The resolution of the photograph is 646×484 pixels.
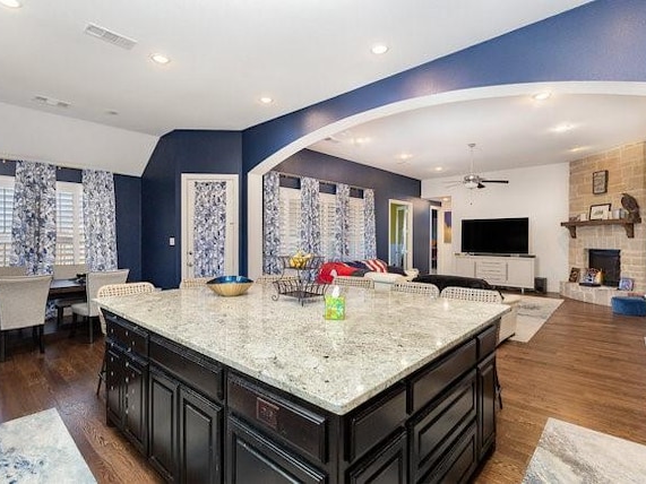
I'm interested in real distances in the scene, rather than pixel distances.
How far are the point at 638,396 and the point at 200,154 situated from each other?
5921 mm

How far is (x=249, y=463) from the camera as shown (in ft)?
4.34

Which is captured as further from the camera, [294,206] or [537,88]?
[294,206]

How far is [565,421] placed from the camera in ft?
8.92

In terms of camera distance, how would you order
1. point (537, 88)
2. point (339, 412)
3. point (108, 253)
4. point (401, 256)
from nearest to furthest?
point (339, 412), point (537, 88), point (108, 253), point (401, 256)

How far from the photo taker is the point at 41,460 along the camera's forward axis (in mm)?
1322

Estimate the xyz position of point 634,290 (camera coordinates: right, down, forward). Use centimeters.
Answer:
(575, 89, 674)

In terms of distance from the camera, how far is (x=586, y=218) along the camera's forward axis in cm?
769

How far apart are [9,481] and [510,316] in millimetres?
4837

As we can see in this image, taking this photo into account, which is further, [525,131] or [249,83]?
[525,131]

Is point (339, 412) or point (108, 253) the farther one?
point (108, 253)

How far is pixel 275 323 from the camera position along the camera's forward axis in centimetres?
188

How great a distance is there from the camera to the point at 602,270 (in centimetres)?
756

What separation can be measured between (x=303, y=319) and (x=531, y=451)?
175 centimetres

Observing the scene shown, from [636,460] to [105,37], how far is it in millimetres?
4948

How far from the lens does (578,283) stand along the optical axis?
25.3 ft

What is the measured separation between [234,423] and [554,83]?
3199 mm

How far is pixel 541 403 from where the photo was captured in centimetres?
299

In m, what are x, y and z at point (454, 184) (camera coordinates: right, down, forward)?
(3.57, -1.56, 9.78)

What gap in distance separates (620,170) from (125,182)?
9.48 metres

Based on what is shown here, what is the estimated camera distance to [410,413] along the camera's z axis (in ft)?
4.55

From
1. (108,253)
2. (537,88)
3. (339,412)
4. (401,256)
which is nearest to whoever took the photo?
(339,412)

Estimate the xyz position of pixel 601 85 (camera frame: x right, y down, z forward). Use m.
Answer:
(2.03, -1.14, 2.65)
